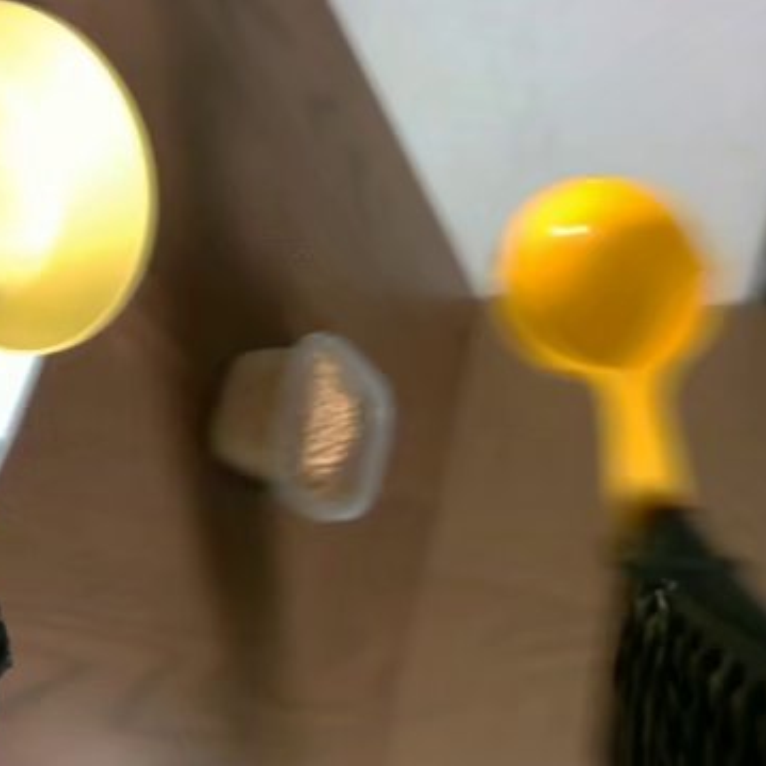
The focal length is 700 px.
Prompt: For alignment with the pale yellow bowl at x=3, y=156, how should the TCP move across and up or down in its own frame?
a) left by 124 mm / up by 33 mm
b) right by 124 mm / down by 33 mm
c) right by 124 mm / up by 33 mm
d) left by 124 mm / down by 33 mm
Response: a

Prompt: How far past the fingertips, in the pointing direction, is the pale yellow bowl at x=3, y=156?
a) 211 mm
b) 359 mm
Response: a

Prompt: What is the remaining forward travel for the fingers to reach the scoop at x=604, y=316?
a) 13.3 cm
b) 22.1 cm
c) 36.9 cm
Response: a

